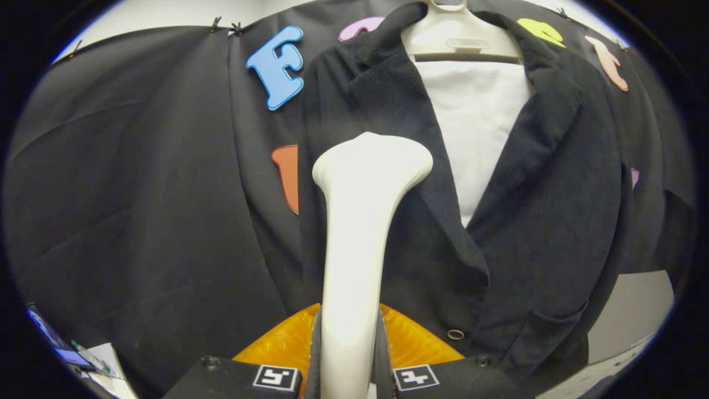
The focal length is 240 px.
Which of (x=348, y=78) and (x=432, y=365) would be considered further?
(x=348, y=78)

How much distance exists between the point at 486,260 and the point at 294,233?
731 mm

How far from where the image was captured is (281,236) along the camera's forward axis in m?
0.847

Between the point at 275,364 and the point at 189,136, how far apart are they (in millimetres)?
863

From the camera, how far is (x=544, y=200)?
17.3 centimetres

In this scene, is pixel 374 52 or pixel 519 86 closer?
pixel 519 86

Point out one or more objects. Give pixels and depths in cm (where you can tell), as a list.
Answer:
- small screen [74, 357]
- white garment steamer [356, 253]: 12.3 cm
- cream hanger [455, 31]
- dark jacket [535, 238]: 18.2 cm

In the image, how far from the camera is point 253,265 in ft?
2.904

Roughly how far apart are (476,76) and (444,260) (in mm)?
226

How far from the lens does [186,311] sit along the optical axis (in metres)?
0.632

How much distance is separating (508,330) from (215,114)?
1.044m

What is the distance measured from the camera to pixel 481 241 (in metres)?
0.208

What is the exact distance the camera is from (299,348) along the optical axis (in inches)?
3.23

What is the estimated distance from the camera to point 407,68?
20.3 centimetres

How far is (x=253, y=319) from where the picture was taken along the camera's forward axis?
0.873 m

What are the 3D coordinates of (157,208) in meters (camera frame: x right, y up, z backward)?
(-0.651, -0.020, -0.570)

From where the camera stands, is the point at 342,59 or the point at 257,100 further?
the point at 257,100

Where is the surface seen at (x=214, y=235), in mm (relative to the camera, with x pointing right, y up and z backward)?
(-517, -144, -748)
